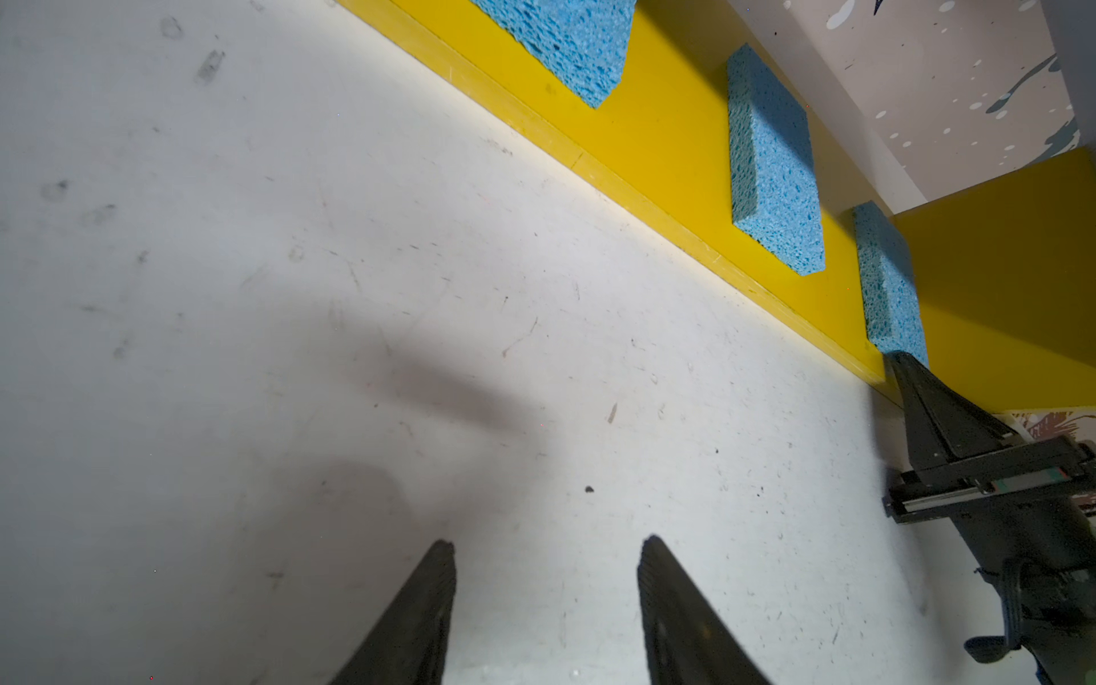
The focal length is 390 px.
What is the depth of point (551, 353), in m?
0.143
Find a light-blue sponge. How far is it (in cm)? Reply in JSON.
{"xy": [892, 310], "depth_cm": 29.0}
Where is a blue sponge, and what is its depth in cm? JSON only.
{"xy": [774, 189], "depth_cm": 21.6}
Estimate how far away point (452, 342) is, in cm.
12.3
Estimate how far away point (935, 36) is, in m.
0.430
